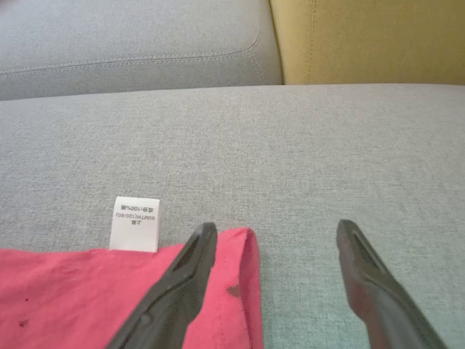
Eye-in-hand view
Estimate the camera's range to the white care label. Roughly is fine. 19 cm.
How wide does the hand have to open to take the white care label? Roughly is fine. 3 cm.
